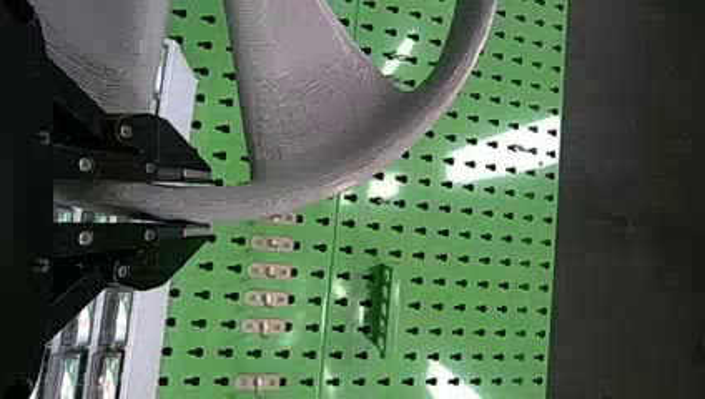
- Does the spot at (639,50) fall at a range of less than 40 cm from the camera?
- no
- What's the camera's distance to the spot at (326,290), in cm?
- Around 67.4 cm.
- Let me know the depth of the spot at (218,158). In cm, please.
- The spot at (218,158) sits about 64.6 cm away.
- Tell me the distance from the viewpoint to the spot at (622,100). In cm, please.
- Approximately 92.2 cm.
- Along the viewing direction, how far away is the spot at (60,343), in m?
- The camera is 0.441 m from the spot at (60,343).
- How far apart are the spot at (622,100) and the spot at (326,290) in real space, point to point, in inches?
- Roughly 35.4 in in a straight line.
